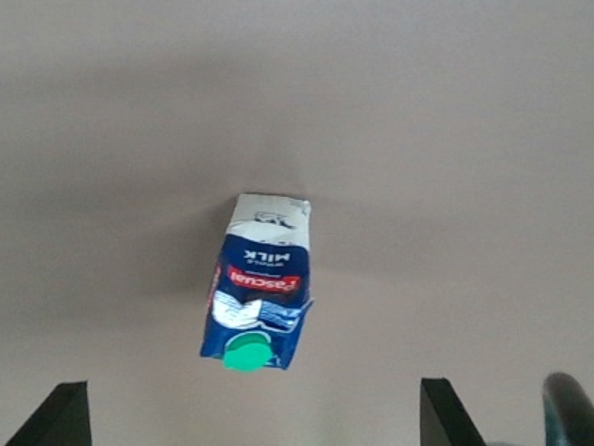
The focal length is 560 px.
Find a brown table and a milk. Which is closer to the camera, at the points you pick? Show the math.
Brown table: at (520, 52), depth ≈ 53.7 cm
Milk: at (257, 300), depth ≈ 38.9 cm
Comparison: 38.9 < 53.7
Closer to the camera: milk
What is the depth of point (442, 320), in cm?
63.0
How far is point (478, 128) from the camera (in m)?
0.559
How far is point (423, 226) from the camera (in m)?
0.591
